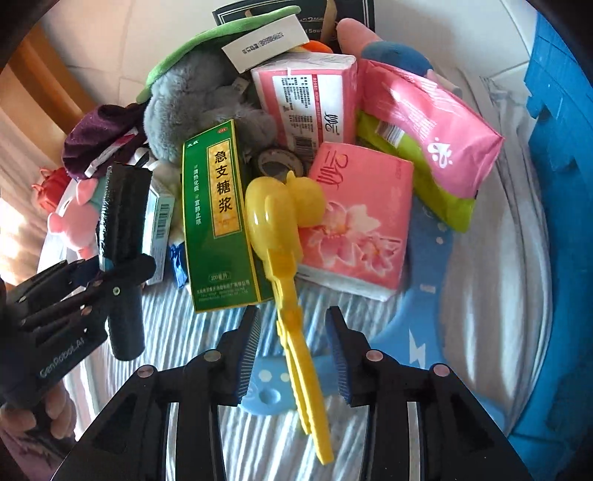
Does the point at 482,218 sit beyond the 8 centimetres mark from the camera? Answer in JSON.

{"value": true}

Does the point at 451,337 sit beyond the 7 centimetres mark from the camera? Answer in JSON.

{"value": true}

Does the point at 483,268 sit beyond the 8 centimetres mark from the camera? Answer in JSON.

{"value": true}

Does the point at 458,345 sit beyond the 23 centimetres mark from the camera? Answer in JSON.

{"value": false}

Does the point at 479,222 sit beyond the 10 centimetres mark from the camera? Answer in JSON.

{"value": true}

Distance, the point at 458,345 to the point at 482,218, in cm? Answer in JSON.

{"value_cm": 14}

